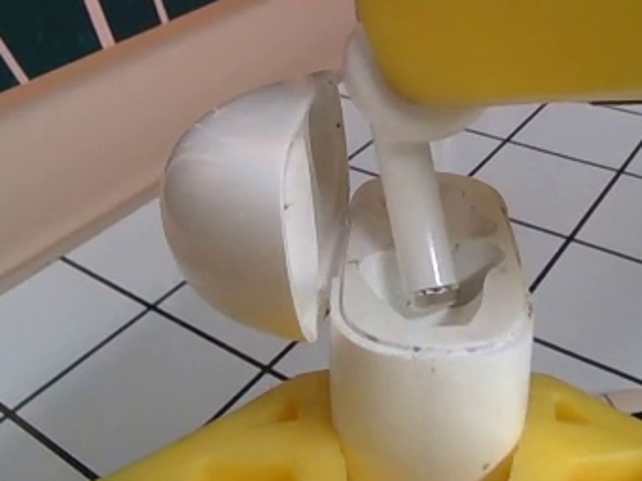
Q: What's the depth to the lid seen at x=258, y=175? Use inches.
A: 2.7 inches
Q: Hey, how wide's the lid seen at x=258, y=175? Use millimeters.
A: 19 millimeters
